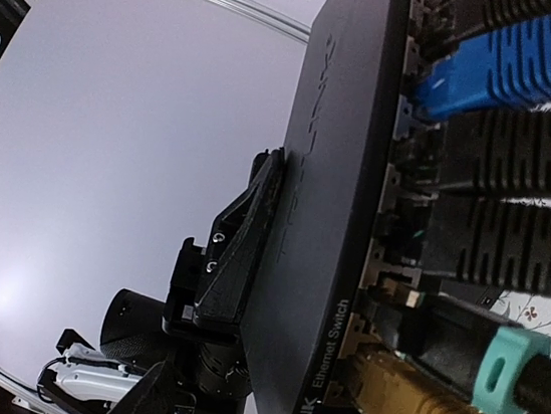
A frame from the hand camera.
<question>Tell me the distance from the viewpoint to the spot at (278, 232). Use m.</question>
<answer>about 0.124m</answer>
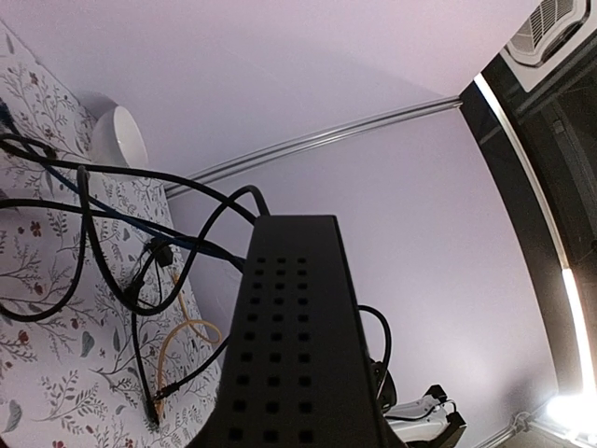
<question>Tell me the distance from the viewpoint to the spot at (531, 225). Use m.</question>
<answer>about 2.064m</answer>
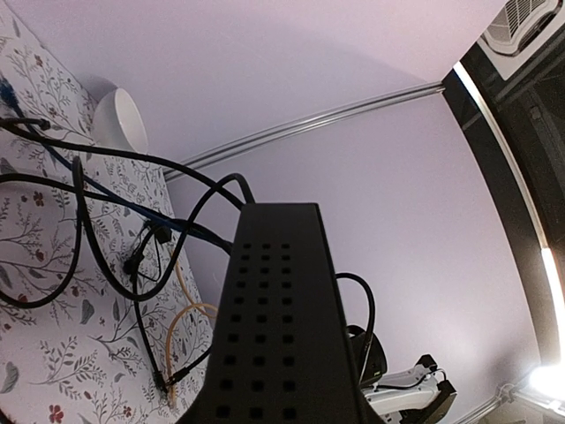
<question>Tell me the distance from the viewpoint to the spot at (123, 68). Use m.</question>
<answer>about 0.404m</answer>
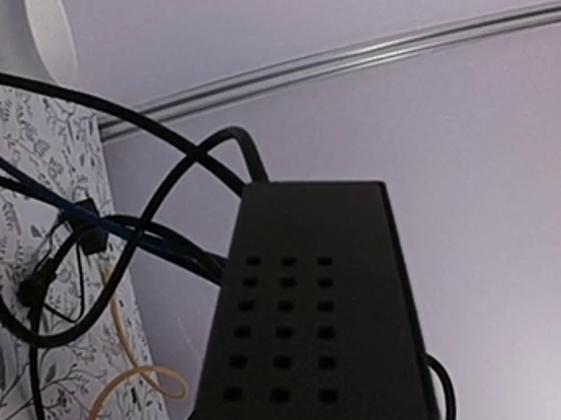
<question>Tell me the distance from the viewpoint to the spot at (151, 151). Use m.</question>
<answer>about 0.836m</answer>
